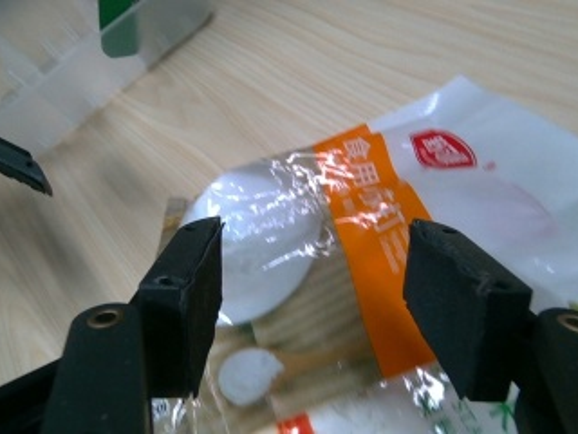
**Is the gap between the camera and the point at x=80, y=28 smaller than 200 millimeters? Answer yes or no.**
no

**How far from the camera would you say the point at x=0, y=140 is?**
204 millimeters

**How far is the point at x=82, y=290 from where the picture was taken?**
243 millimeters

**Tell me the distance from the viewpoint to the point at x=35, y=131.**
294 millimeters

